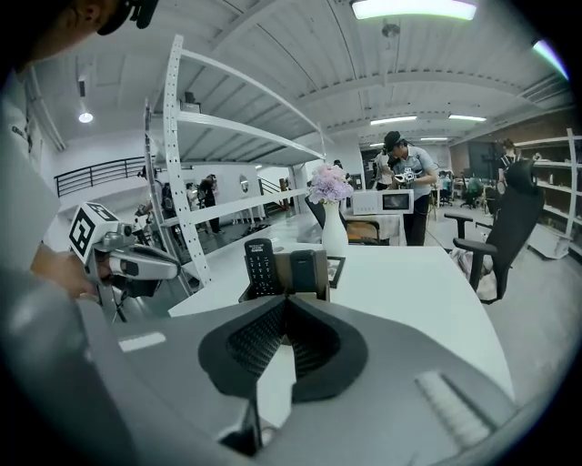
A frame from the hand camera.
range the remote control at pixel (261, 268) to the surface at (251, 251): 0.03m
depth of the surface at (251, 251): 0.24m
larger camera distance the surface at (262, 217) or the surface at (255, 116): the surface at (262, 217)
camera depth of the remote control at pixel (261, 268): 0.24m
which farther the surface at (391, 281) or the surface at (194, 258): the surface at (194, 258)
range delta the surface at (307, 236) minus the surface at (313, 272): 1.06m
dist the surface at (391, 281) to the surface at (194, 258): 0.66m
